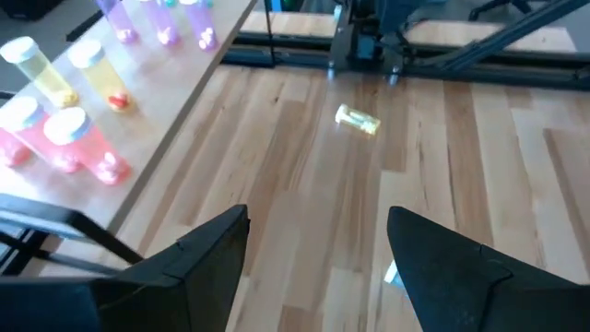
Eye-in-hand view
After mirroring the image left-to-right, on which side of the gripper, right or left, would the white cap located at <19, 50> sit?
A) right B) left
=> A)
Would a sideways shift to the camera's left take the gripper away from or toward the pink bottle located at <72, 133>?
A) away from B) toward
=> B)
